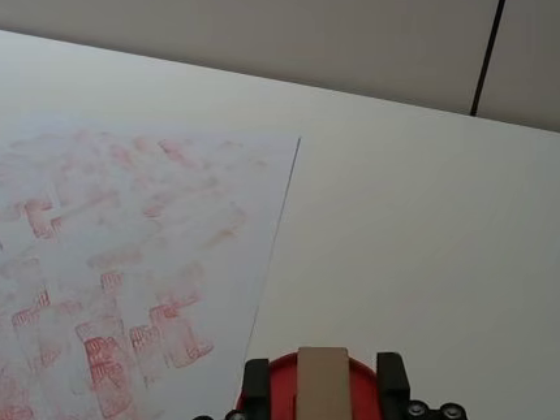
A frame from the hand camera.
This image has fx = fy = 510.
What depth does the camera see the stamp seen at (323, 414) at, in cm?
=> 14.5 centimeters
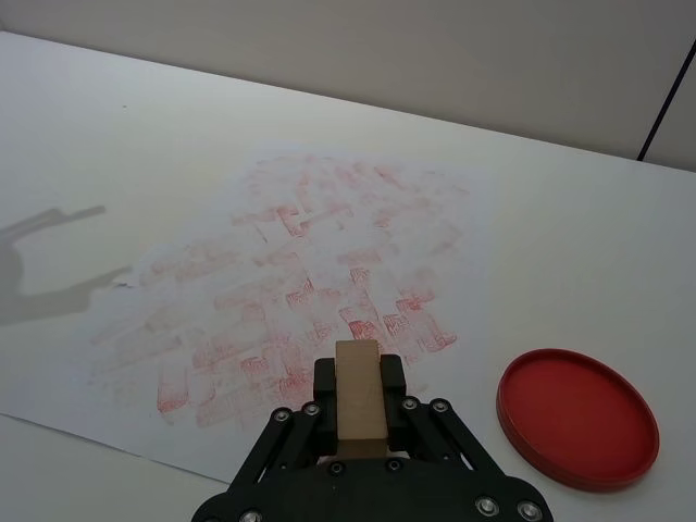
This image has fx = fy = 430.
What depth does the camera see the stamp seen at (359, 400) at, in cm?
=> 15.0 centimeters
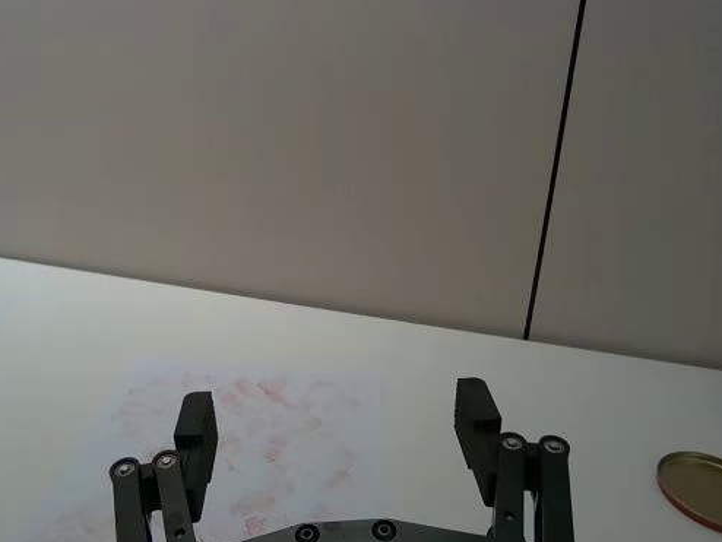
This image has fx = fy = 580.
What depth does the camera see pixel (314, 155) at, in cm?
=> 53.4 centimeters
